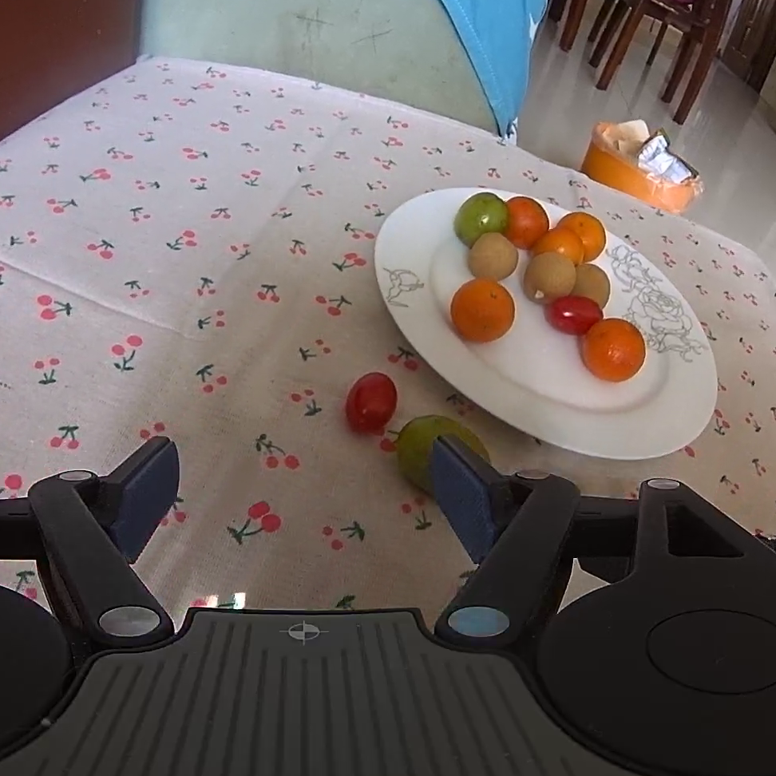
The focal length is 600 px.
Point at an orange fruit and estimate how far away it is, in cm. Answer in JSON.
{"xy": [485, 311], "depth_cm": 26.5}
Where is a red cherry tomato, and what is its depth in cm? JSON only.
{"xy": [374, 398], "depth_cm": 22.7}
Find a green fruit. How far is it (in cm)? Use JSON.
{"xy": [417, 430], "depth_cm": 21.4}
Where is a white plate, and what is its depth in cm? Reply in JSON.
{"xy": [528, 377], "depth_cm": 26.2}
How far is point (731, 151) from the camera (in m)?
2.01
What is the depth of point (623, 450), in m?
0.23
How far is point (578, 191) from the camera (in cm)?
43.0
